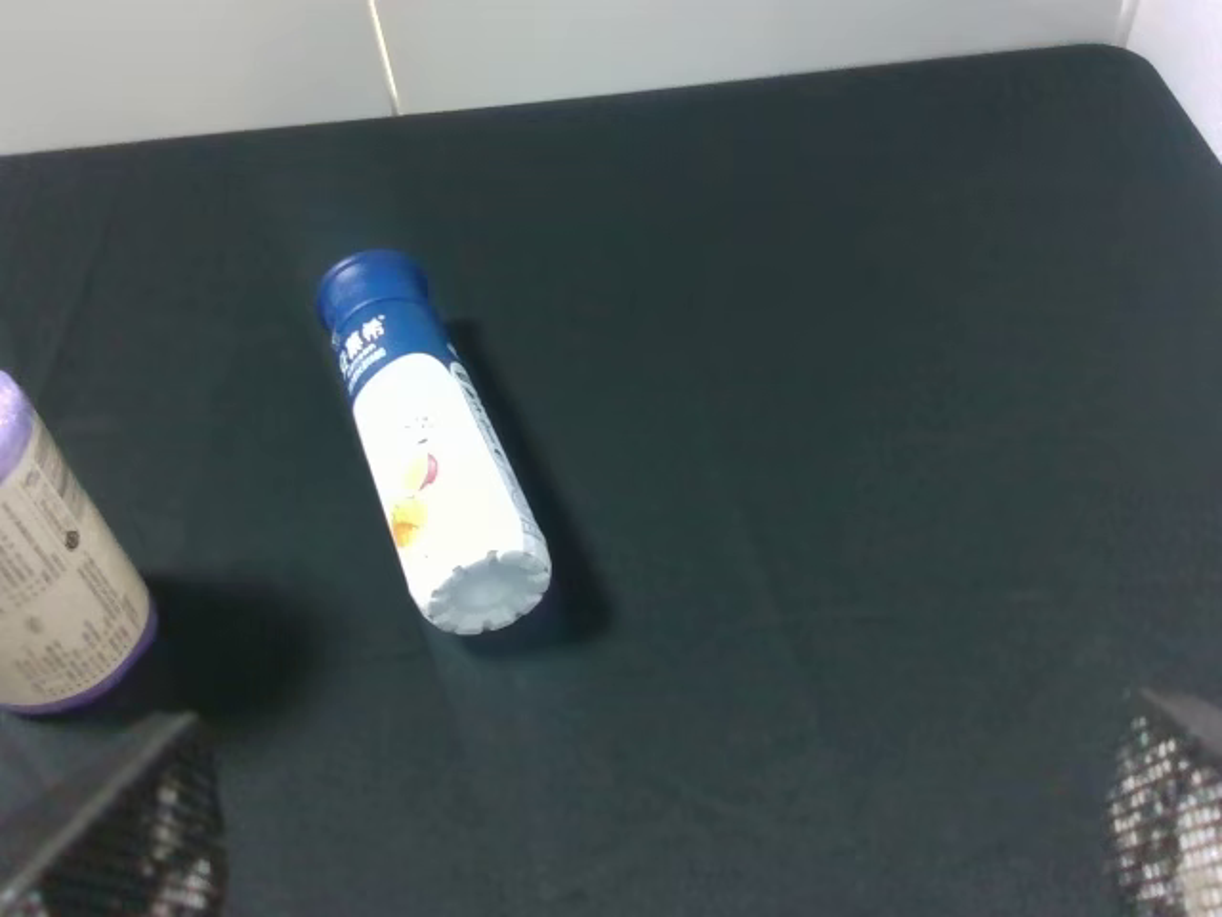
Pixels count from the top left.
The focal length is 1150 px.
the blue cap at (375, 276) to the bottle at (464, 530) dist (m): 0.147
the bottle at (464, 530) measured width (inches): 1.9
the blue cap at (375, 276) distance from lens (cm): 48.7
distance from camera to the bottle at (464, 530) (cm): 39.5
